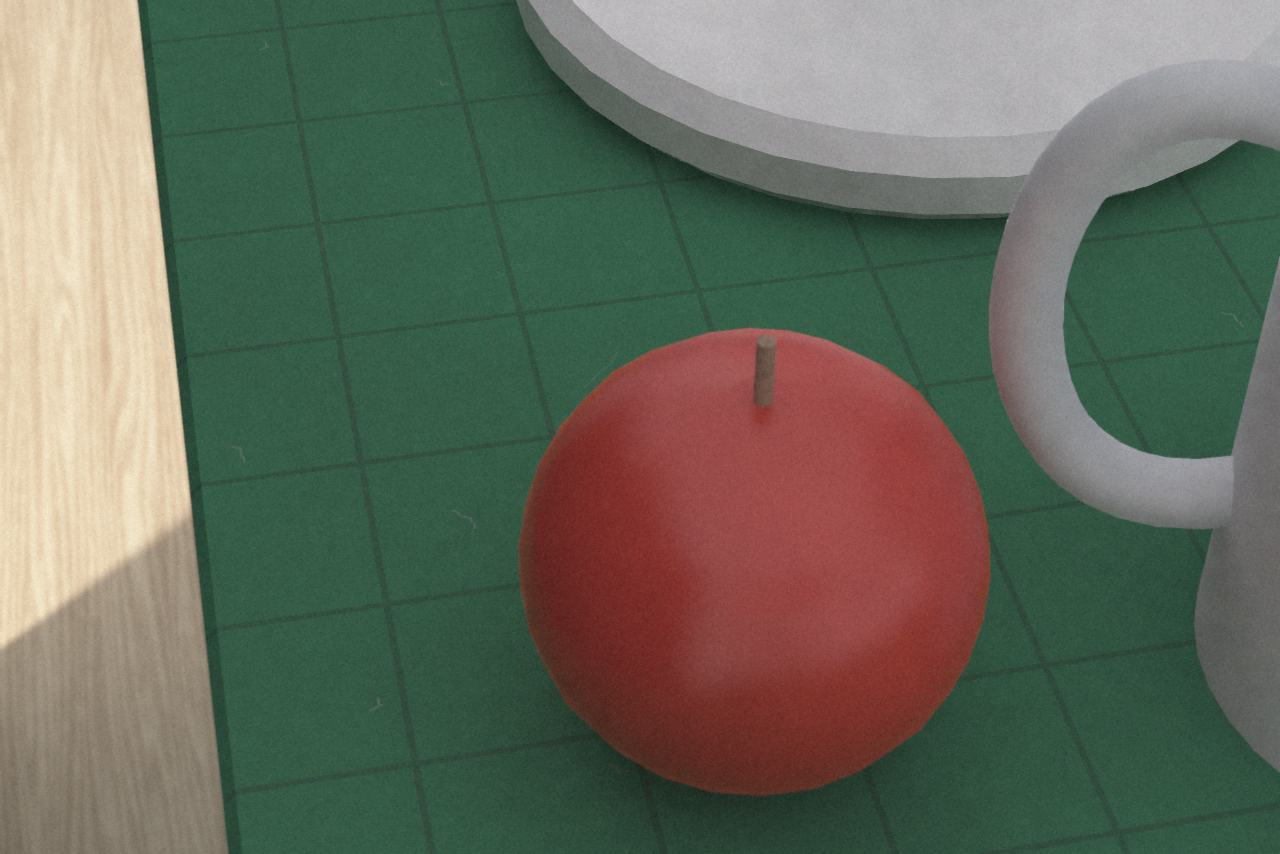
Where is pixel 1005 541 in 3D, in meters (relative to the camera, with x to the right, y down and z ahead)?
(0.056, 0.018, 0.376)

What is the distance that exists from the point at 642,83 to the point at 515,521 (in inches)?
3.86

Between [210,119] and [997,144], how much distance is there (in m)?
0.14

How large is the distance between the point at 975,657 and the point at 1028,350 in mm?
55

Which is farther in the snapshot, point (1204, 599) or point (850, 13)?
point (850, 13)

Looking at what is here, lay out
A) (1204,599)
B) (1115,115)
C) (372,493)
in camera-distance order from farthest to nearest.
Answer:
(372,493), (1204,599), (1115,115)

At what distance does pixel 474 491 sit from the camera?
1.255 ft

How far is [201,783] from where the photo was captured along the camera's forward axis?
150.1cm

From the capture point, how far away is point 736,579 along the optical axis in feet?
0.99

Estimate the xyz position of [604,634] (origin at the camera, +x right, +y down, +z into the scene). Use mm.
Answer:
(-4, 26, 308)

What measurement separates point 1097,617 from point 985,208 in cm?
9.1

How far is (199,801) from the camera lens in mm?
1490

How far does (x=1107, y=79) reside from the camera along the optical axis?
0.43 meters

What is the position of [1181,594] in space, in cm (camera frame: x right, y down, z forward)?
(8.2, 2.5, 36.8)

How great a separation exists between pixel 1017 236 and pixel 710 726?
75mm

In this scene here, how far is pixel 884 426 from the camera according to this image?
12.32 inches

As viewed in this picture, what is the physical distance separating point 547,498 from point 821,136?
5.04 inches

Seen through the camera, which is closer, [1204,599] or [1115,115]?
[1115,115]

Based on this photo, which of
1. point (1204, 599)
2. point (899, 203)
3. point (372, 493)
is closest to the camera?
point (1204, 599)

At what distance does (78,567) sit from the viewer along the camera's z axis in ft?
5.35

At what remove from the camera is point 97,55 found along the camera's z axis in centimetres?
206.4

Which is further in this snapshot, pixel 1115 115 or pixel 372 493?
pixel 372 493

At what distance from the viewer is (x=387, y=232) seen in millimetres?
429
